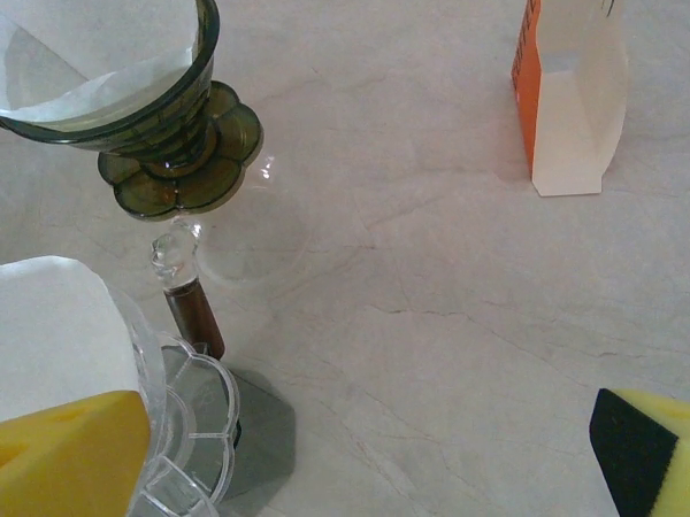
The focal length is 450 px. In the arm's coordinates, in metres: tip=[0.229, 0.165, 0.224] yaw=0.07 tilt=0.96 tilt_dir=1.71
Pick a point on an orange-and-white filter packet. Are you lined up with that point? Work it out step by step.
Orange-and-white filter packet: pixel (575, 93)
Spot straight below the gripper: (403, 461)
Offset right in the picture ≈ 0.160 m
Offset up in the picture ≈ 0.281 m
Picture right, in the arm's axes = (cos(yaw), sin(yaw)) = (cos(0.07), sin(0.07)) = (0.998, 0.070)
Picture up, in the arm's axes = (-sin(yaw), cos(yaw)) = (-0.070, 0.998)
Move = offset right × picture right + offset up × picture up = 0.160 × (0.998, 0.070) + 0.281 × (-0.070, 0.998) = (0.140, 0.292) m
Goal = tip + move = (0.229, 0.165) + (0.140, 0.292) = (0.369, 0.457) m
Distance to move = √(0.140² + 0.292²) = 0.324 m
Lined up (within 0.02 m)? 0.324 ≥ 0.02, so no
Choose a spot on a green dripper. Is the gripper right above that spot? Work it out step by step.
Green dripper: pixel (174, 151)
Spot straight below the gripper: (403, 461)
Offset right in the picture ≈ -0.106 m
Offset up in the picture ≈ 0.138 m
Picture right, in the arm's axes = (cos(yaw), sin(yaw)) = (cos(0.07), sin(0.07)) = (0.998, 0.070)
Picture up, in the arm's axes = (-sin(yaw), cos(yaw)) = (-0.070, 0.998)
Move = offset right × picture right + offset up × picture up = -0.106 × (0.998, 0.070) + 0.138 × (-0.070, 0.998) = (-0.115, 0.130) m
Goal = tip + move = (0.229, 0.165) + (-0.115, 0.130) = (0.114, 0.295) m
Distance to move = √((-0.115)² + 0.130²) = 0.174 m
Lined up (within 0.02 m)? 0.174 ≥ 0.02, so no
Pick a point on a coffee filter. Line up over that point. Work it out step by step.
Coffee filter: pixel (93, 24)
Spot straight below the gripper: (403, 461)
Offset right in the picture ≈ -0.129 m
Offset up in the picture ≈ 0.174 m
Picture right, in the arm's axes = (cos(yaw), sin(yaw)) = (cos(0.07), sin(0.07)) = (0.998, 0.070)
Picture up, in the arm's axes = (-sin(yaw), cos(yaw)) = (-0.070, 0.998)
Move = offset right × picture right + offset up × picture up = -0.129 × (0.998, 0.070) + 0.174 × (-0.070, 0.998) = (-0.141, 0.165) m
Goal = tip + move = (0.229, 0.165) + (-0.141, 0.165) = (0.088, 0.330) m
Distance to move = √((-0.141)² + 0.165²) = 0.217 m
Lined up before the move (within 0.02 m)? 0.217 ≥ 0.02, so no
